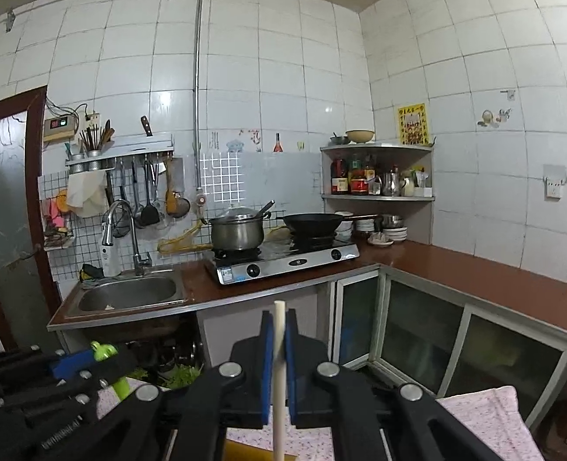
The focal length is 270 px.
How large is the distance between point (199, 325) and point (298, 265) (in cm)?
50.3

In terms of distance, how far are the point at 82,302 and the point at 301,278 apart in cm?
98.9

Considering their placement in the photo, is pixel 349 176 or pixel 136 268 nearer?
pixel 136 268

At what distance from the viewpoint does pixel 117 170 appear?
1191 mm

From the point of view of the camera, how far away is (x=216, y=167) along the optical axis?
147.3cm

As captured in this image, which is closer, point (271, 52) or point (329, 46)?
point (271, 52)

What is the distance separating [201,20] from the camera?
1260mm

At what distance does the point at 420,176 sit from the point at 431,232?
0.379m

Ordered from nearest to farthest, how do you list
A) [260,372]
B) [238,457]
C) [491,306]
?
[260,372] < [238,457] < [491,306]

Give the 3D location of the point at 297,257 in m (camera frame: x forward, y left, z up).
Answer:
(1.191, -0.061, -0.120)

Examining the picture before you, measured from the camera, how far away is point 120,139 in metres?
1.200

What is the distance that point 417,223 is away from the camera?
1.711m

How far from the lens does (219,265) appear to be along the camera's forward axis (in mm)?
1071

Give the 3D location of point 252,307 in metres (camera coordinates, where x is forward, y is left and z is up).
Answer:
(1.099, 0.130, -0.324)

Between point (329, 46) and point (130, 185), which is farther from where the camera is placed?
point (329, 46)

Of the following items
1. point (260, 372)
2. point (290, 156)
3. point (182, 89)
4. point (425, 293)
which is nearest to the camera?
point (260, 372)

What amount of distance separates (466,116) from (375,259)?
3.485 ft

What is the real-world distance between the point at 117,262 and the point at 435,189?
1971 millimetres

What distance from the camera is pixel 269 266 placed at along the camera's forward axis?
1.127 m

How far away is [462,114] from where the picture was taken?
1.264 meters

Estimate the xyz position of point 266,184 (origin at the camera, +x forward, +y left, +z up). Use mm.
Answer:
(1627, 102, 283)

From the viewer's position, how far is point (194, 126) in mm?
1381

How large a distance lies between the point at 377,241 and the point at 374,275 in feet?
1.388
